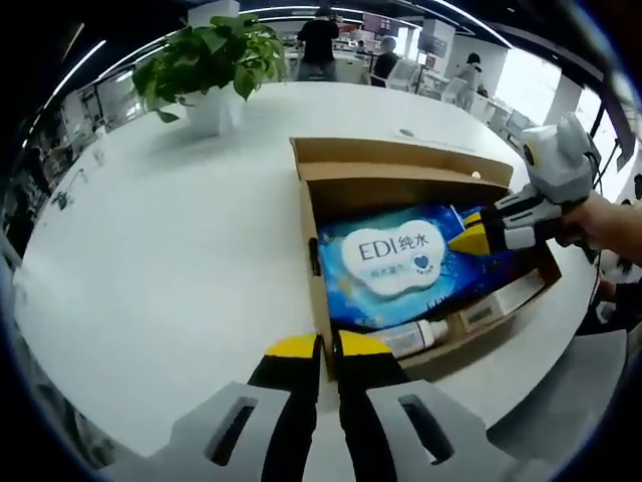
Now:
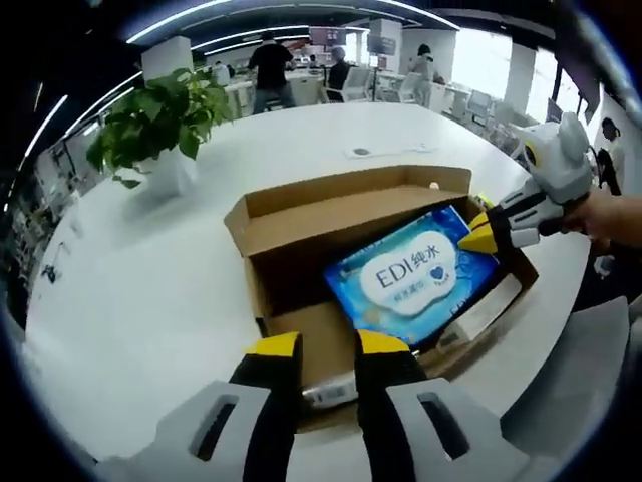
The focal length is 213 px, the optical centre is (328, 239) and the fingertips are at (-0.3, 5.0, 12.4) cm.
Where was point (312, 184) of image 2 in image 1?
[364, 144]
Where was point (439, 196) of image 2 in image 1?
[481, 182]
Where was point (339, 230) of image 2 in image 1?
[391, 179]
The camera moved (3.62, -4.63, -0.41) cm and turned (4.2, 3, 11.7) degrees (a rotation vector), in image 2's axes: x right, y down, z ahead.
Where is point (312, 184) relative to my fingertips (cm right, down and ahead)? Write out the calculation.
Same point in image 1: (364, 144)
Lens distortion: too large to triangulate
Depth by eye ≈ 33.1 cm
Right of the camera ≈ -2.6 cm
Down from the camera ≈ -8.8 cm
Offset = (right, down, depth) − fingertips = (-2.6, -8.8, 33.1) − (-0.3, 5.0, 12.4) = (-2.3, -13.8, 20.7) cm
Between the fingers? no
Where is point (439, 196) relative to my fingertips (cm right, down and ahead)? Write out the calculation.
Same point in image 1: (481, 182)
Lens distortion: too large to triangulate
Depth by eye ≈ 25.6 cm
Right of the camera ≈ 15.0 cm
Down from the camera ≈ -5.9 cm
Offset = (right, down, depth) − fingertips = (15.0, -5.9, 25.6) − (-0.3, 5.0, 12.4) = (15.3, -10.9, 13.2) cm
Between the fingers? no
